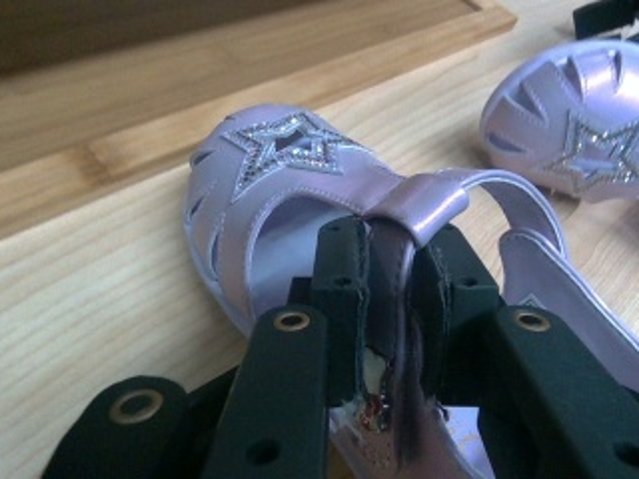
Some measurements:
In terms of depth, which comes first from the camera: point (0, 250) or point (432, 62)?
point (0, 250)

Is point (628, 102) more in the foreground than point (370, 230)? Write 1 for yes and 0 for no.
0

Which is at a greater distance from the camera, point (158, 250) or point (296, 82)?
point (296, 82)

Give the depth of point (440, 34) relative to the camera.
10.9 in

Estimate how far point (628, 102) lies from point (296, 82) in the physical scene.
5.9 in

